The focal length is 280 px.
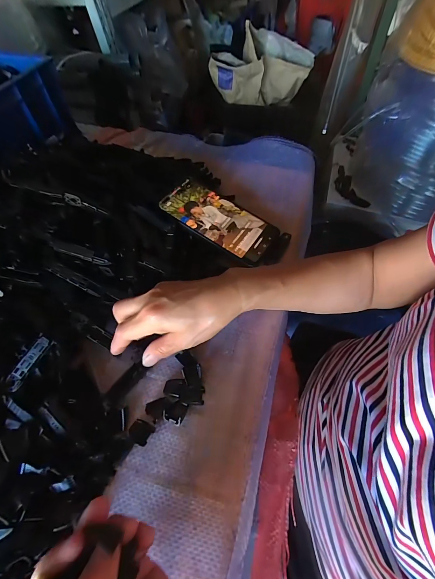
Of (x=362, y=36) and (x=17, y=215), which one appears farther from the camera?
(x=362, y=36)

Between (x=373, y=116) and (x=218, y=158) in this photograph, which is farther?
(x=373, y=116)

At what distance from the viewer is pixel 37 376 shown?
292 millimetres

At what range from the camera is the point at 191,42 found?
3.673ft

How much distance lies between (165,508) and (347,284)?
0.910ft

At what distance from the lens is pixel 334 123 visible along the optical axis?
96.0 centimetres

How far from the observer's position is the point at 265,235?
37.7 cm

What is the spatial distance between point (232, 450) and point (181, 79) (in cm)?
118.4

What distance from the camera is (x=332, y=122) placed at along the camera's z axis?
977mm

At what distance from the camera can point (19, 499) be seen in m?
0.232

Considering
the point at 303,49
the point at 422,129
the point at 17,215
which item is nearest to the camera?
the point at 17,215

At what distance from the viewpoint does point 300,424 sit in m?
0.358

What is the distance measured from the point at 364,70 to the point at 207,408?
3.611 ft

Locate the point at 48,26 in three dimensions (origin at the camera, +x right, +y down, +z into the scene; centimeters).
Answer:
(-54.8, -86.5, 94.8)

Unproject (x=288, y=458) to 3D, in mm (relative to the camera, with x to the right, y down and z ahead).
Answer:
(93, 218, 349)

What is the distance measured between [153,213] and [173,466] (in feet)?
0.940

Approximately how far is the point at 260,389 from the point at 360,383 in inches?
4.42

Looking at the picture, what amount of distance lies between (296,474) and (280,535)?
0.064 metres

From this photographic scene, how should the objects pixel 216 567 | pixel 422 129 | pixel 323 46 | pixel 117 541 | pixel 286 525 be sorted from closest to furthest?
pixel 117 541
pixel 216 567
pixel 286 525
pixel 422 129
pixel 323 46

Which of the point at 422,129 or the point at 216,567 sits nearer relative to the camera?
the point at 216,567

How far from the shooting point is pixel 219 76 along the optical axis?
35.03 inches

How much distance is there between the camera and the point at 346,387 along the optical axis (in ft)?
0.998

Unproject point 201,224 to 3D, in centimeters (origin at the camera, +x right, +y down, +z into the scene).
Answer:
(-1.9, -8.7, 37.4)
